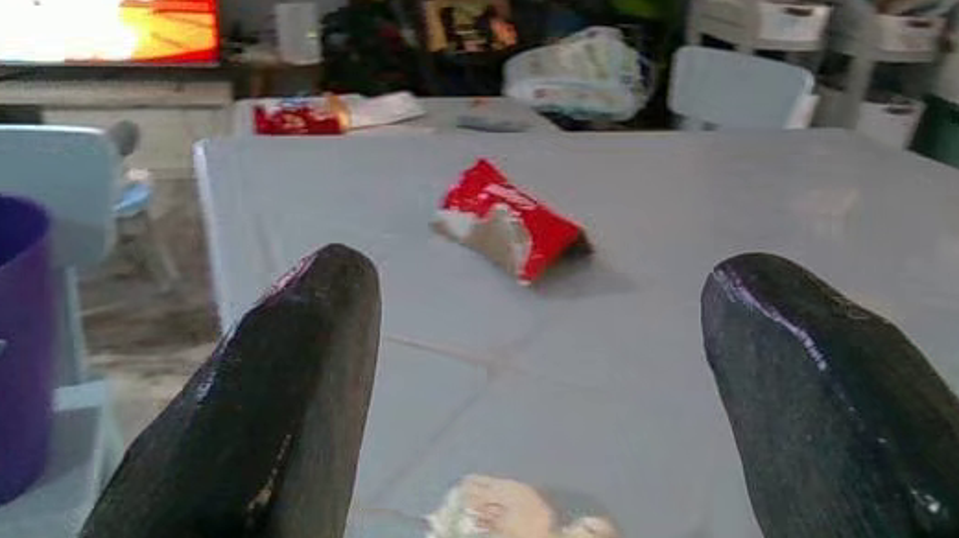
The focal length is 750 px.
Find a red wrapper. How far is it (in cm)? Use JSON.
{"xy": [491, 216], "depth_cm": 47.7}
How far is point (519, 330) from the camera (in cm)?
39.9
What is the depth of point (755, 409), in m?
0.085
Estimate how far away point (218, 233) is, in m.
0.476
